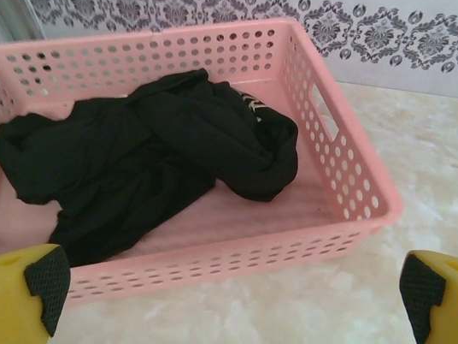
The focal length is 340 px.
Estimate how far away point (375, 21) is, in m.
0.369
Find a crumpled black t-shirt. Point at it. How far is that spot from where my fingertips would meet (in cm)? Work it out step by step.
Where the fingertips would meet: at (234, 264), depth: about 9.4 cm
Crumpled black t-shirt: at (152, 156), depth: about 32.9 cm
Ahead = object depth - fingertip depth = 32.9 - 9.4 = 23.5 cm
Right of the fingertips: about -7.8 cm
Down from the fingertips: about -2.0 cm
Straight-line distance = sqrt(ahead^2 + right^2 + down^2) = sqrt(23.5^2 + (-7.8)^2 + (-2.0)^2) = 24.8 cm
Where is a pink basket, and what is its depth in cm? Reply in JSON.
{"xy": [344, 164], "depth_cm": 28.7}
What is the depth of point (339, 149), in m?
0.292
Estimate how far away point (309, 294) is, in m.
0.269
